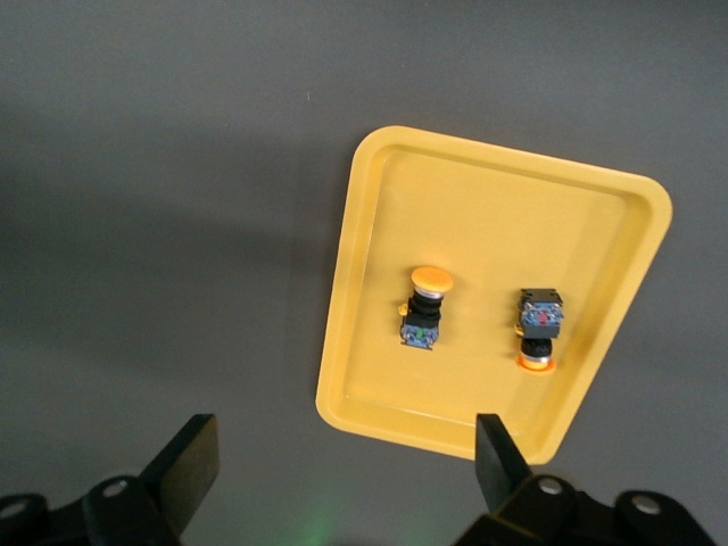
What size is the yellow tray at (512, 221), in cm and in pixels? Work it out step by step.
Actual size ≈ 26.4 cm
Edge pixels: (336, 272), (616, 330)
Apparent size = √((616 − 336)² + (330 − 272)²) = 286 px
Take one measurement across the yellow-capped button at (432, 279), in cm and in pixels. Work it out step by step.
Actual size ≈ 3.9 cm
Edge pixels: (412, 273), (452, 286)
Apparent size = √((452 − 412)² + (286 − 273)²) = 42 px
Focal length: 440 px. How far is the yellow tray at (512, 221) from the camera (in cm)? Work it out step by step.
Depth = focal length × actual size / apparent size = 440 × 26.4 / 286 = 40.6 cm
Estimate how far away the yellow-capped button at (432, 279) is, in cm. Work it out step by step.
Depth = focal length × actual size / apparent size = 440 × 3.9 / 42 = 40.9 cm
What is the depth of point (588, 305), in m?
0.421
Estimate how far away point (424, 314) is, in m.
0.419
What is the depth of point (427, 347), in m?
0.436
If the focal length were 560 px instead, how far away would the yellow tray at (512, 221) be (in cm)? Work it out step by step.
Depth = focal length × actual size / apparent size = 560 × 26.4 / 286 = 51.7 cm
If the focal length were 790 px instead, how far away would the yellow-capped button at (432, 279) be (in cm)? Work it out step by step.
Depth = focal length × actual size / apparent size = 790 × 3.9 / 42 = 73.4 cm
